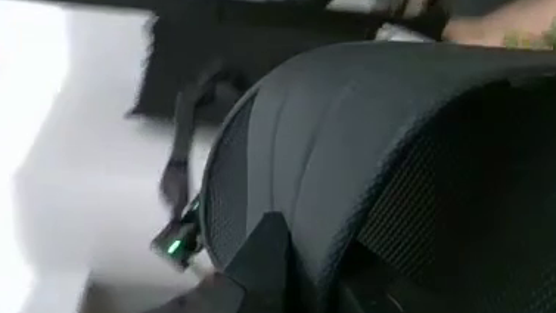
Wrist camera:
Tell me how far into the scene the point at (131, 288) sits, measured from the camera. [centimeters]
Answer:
Close to 396.9 cm.
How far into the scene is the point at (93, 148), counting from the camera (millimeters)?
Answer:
The depth is 3449 mm.
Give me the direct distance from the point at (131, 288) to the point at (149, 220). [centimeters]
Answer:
Estimated: 78.9 cm.
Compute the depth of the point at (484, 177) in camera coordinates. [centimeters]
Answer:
14.7 cm or so.
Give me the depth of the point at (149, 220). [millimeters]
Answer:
That's 3573 mm.
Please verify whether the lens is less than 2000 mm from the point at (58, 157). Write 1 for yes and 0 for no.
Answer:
0
